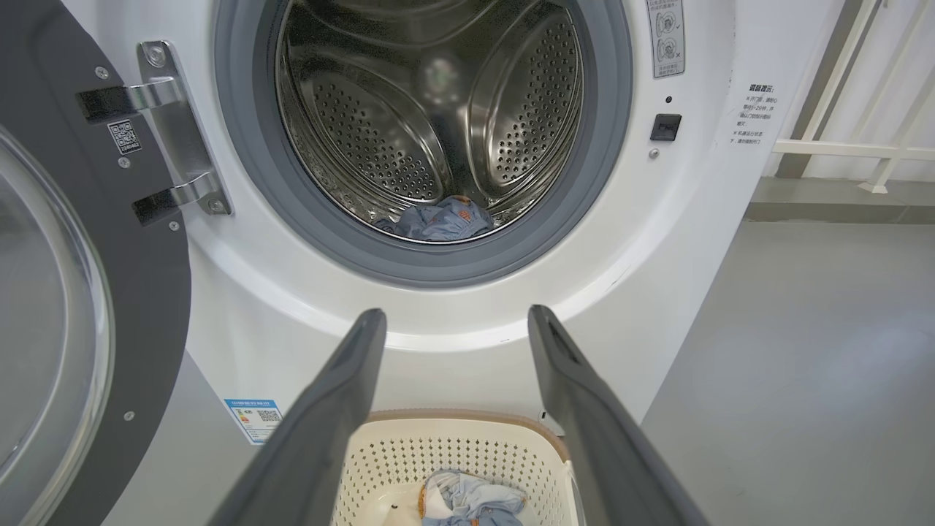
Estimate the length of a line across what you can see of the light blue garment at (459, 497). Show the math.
True size ≈ 13.3 cm
Endpoints: (424, 497), (524, 497)
Size in pixels = 524 - 424 = 100 px
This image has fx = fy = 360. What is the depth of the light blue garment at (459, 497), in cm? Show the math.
Depth = focal length · true size / size in pixels = 360 · 13.3 / 100 = 47.9 cm
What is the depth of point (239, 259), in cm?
36.1
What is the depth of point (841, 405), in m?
0.597
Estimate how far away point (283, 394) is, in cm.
45.9
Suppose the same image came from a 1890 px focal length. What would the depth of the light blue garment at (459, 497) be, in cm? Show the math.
Depth = focal length · true size / size in pixels = 1890 · 13.3 / 100 = 251.4 cm
